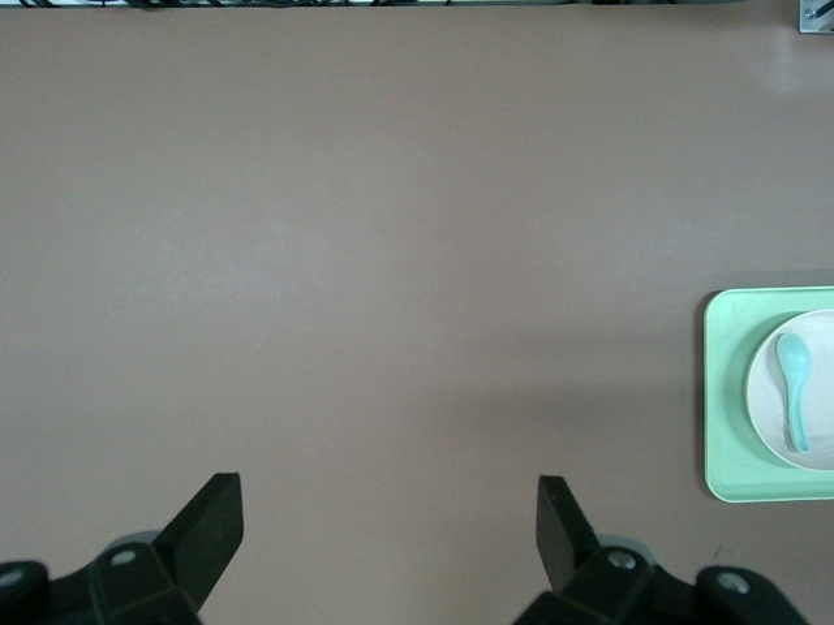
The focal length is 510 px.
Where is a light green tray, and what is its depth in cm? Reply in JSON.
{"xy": [746, 472], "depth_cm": 62.7}
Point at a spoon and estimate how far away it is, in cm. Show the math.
Pixel: (791, 350)
Edges: (793, 333), (793, 445)
Size in pixels = 445 − 333 = 112 px
Physical size ≈ 13.9 cm
Distance from the camera = focal length × physical size ÷ size in pixels = 510 × 13.9 ÷ 112 = 63.3 cm
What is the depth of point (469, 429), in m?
0.62
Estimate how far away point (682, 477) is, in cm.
62.7
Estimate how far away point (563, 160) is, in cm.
61.7
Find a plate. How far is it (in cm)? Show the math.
Pixel: (815, 326)
Edges: (790, 319), (790, 462)
Size in pixels = 462 − 319 = 143 px
Physical size ≈ 17.8 cm
Distance from the camera = focal length × physical size ÷ size in pixels = 510 × 17.8 ÷ 143 = 63.5 cm
